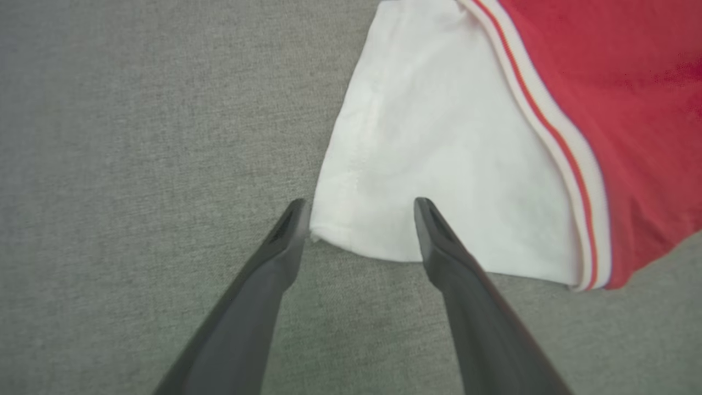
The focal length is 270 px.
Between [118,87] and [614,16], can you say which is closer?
[118,87]

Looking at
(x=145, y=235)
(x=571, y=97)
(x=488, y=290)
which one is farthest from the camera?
(x=571, y=97)

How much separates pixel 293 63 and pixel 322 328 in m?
0.13

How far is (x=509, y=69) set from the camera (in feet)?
0.45

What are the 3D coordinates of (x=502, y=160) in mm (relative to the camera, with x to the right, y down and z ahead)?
(74, -18, 131)

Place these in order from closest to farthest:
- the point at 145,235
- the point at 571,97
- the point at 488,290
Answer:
the point at 488,290 < the point at 145,235 < the point at 571,97

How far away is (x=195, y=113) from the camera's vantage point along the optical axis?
126 millimetres

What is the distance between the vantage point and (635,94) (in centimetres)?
14.3

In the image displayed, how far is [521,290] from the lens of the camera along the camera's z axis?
0.12 metres

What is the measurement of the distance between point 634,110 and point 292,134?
18.7cm

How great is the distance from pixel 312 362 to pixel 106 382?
85 millimetres

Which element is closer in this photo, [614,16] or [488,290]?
[488,290]

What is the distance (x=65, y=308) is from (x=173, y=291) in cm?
4.7

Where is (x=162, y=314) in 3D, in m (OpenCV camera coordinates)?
(-0.078, 0.049, 0.110)

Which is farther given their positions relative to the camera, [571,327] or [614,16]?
[614,16]

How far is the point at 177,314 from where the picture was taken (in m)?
0.11

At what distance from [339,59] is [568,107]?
0.12m

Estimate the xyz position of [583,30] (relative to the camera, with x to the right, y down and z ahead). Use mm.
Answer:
(134, -96, 145)

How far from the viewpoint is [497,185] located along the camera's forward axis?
0.423ft

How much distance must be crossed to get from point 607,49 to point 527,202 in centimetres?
10.6

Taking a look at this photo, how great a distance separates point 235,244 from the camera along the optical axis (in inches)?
4.59

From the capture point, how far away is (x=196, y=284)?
0.370ft

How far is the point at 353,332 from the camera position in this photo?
115mm
